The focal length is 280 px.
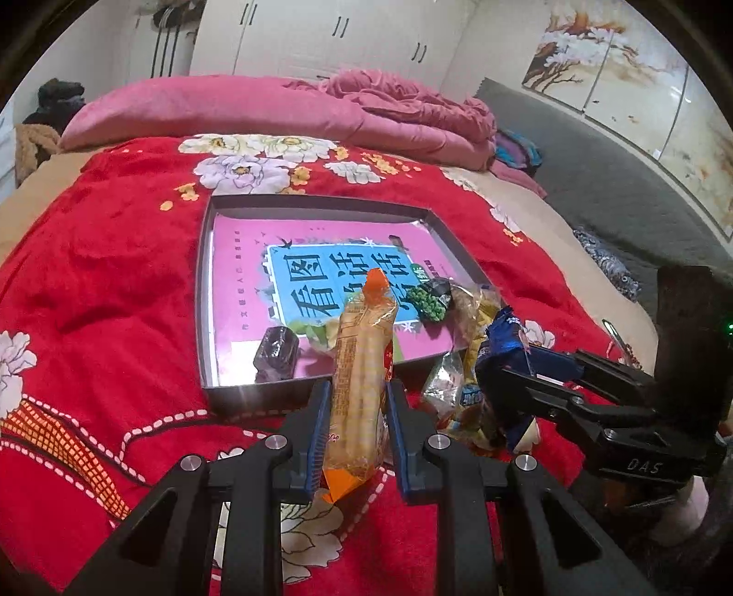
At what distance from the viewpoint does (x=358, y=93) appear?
74.6 cm

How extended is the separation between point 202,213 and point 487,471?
34.8 centimetres

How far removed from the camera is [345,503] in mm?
142

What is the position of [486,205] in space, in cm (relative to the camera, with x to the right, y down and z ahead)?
(26.9, -21.0, 57.6)

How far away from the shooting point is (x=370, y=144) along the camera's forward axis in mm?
676

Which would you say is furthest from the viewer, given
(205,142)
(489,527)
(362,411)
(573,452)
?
(205,142)

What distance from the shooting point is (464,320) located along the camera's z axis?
0.842ft

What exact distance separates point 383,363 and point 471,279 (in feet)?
0.85

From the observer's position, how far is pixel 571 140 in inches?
46.11

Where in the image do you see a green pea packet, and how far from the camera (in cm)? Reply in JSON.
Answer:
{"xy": [429, 303], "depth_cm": 27.5}

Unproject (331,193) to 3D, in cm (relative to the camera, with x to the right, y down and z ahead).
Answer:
(-5.1, -15.4, 40.0)

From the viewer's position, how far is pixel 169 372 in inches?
6.17

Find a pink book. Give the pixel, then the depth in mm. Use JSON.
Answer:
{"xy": [256, 284], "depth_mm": 242}

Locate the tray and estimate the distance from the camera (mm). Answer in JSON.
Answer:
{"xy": [321, 204], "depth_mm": 337}

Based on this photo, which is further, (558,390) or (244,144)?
(244,144)

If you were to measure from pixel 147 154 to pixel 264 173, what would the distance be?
23.6 cm

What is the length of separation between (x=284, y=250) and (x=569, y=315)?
0.45 metres

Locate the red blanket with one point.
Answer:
[113, 275]

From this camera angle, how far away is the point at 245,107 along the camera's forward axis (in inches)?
19.10

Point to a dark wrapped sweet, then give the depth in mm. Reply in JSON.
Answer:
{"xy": [277, 354], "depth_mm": 175}

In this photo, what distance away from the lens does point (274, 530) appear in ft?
0.16

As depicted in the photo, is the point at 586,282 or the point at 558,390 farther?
the point at 586,282

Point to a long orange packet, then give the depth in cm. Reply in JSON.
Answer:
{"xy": [362, 367], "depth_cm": 11.4}
